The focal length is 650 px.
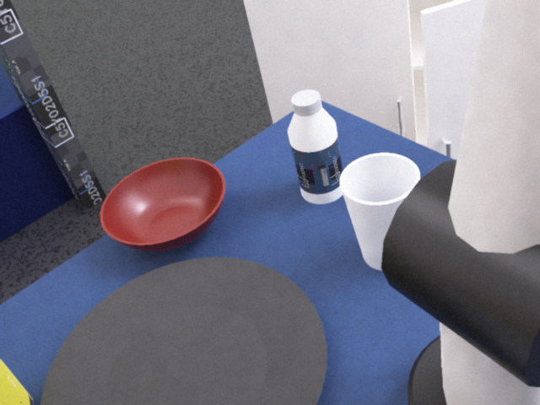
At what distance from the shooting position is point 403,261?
395 millimetres

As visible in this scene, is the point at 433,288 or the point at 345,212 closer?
the point at 433,288

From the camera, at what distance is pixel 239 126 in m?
2.271

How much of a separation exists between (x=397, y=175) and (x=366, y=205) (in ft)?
0.228

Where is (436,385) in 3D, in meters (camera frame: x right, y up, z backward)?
(0.129, -0.141, -0.500)

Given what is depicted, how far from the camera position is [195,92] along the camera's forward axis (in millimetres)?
2512

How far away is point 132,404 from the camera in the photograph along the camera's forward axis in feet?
1.902

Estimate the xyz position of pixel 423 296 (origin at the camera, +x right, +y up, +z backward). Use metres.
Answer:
(0.093, -0.057, -0.391)

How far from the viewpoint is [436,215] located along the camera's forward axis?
38.1 centimetres

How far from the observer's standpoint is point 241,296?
0.642 metres

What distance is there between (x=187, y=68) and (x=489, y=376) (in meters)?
2.399

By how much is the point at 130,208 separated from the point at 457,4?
0.762 meters

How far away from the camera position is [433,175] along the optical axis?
1.305 feet

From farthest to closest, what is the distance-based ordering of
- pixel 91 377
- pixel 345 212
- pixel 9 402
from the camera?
pixel 345 212, pixel 91 377, pixel 9 402

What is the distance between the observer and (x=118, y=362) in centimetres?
61.8

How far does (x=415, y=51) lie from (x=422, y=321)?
1067mm

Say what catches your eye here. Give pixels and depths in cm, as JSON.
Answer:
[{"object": "bowl", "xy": [164, 204], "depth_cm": 78.3}, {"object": "cup", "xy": [376, 187], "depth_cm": 64.0}, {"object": "bottle", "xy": [315, 148], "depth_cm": 68.2}]

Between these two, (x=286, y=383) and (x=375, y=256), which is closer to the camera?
(x=286, y=383)
